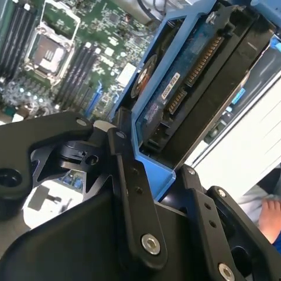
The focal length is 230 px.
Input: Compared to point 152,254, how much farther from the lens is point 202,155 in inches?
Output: 12.8 inches.
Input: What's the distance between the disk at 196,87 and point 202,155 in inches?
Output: 11.5 inches.
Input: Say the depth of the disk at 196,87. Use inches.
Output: 4.3 inches.
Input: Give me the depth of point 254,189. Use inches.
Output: 38.7 inches.
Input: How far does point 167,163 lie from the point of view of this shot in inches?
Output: 4.6 inches.
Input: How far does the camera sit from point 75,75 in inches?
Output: 18.1 inches.
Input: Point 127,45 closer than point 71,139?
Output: No.
